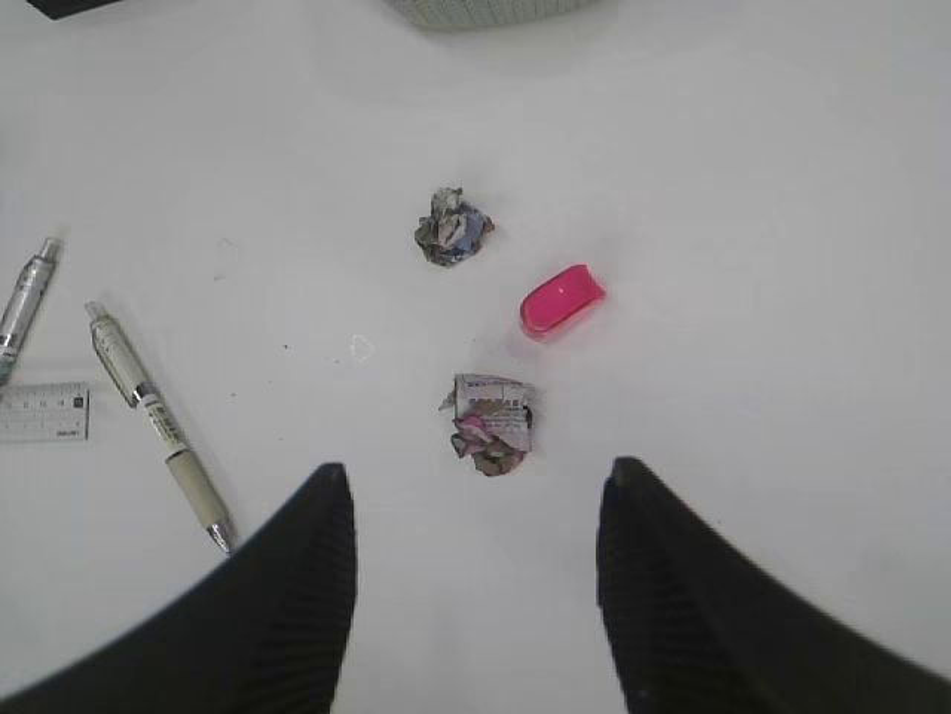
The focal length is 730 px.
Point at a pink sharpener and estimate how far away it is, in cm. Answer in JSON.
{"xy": [560, 298], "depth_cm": 31.1}
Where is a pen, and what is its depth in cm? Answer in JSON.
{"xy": [156, 424], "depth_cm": 36.2}
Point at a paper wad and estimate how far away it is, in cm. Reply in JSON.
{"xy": [491, 421], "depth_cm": 31.4}
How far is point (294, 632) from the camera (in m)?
0.084
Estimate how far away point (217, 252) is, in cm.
38.0
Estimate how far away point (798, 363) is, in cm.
32.5
